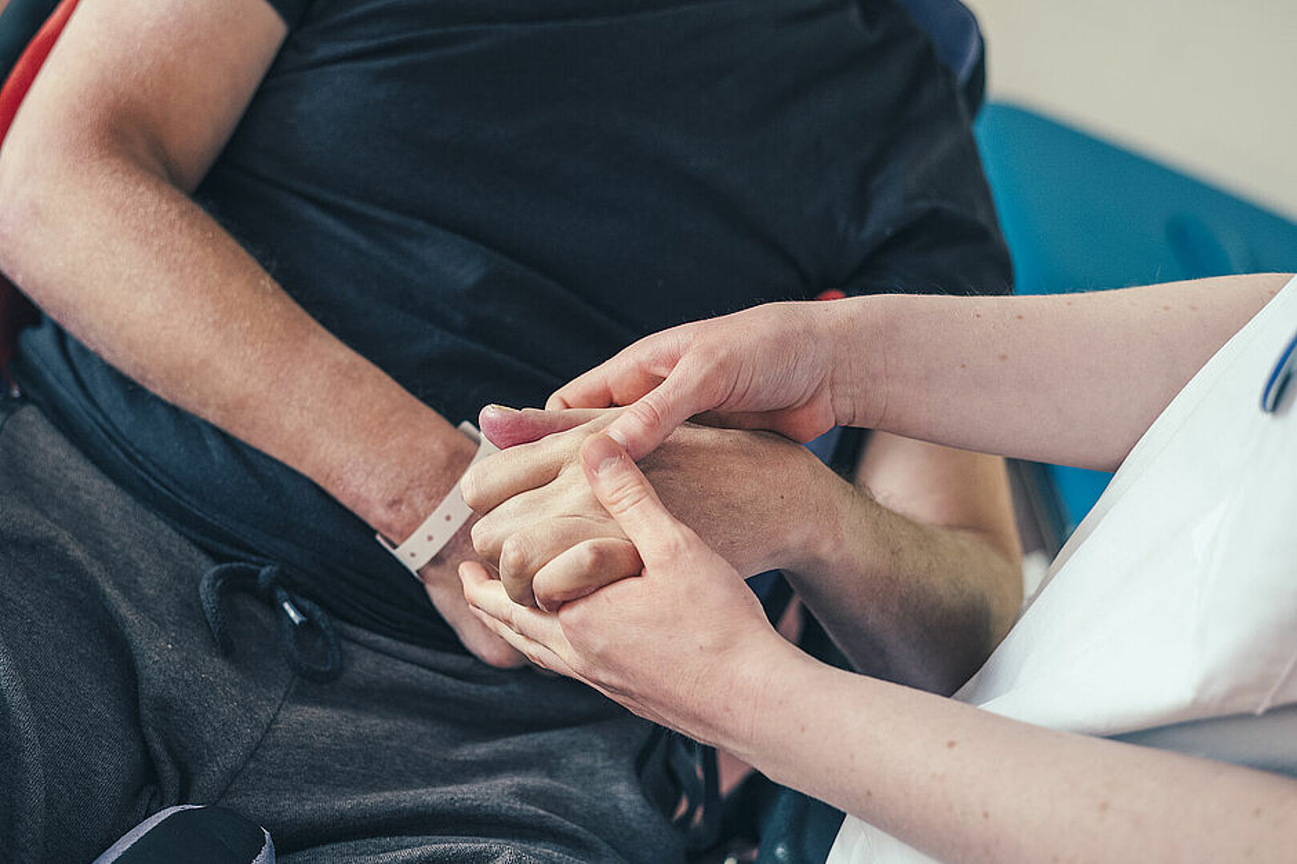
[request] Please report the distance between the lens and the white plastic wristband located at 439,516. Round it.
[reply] I'd say 58 cm.
